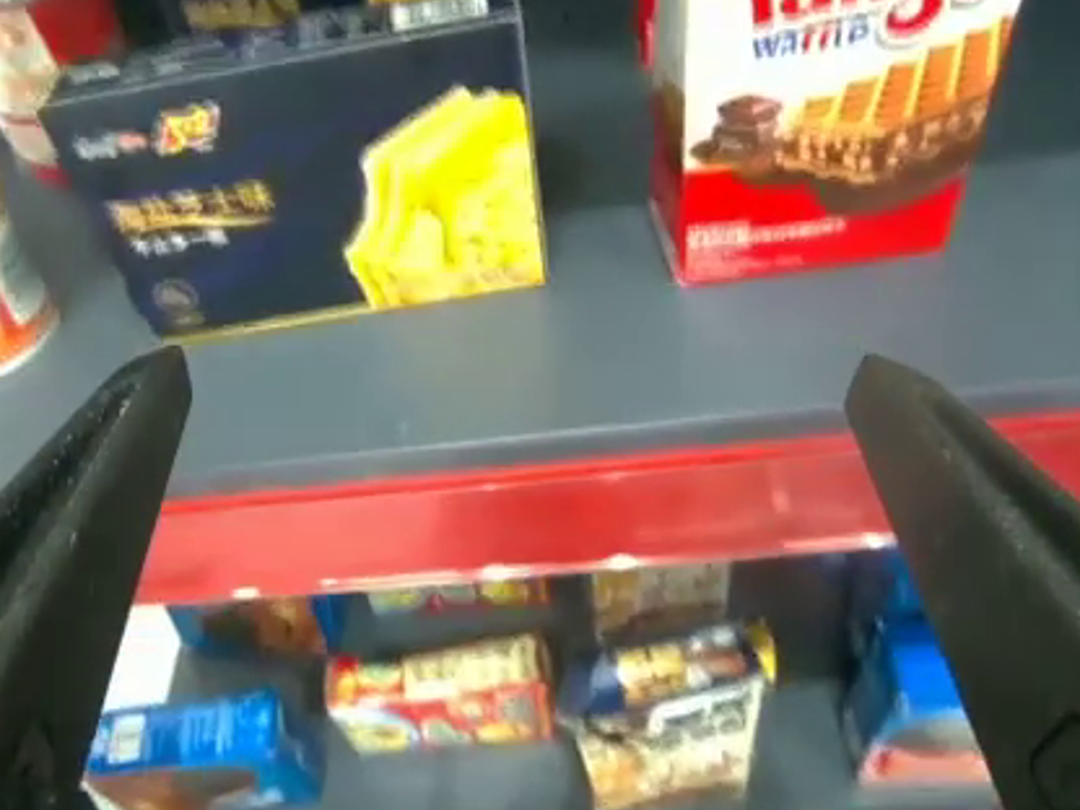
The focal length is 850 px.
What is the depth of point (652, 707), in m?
0.494
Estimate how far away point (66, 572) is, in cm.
8.3
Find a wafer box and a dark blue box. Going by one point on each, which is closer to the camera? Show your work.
Wafer box: at (829, 94), depth ~ 26.6 cm
Dark blue box: at (323, 172), depth ~ 29.4 cm
Depths: 26.6 < 29.4
Closer to the camera: wafer box
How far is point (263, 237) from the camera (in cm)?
31.2
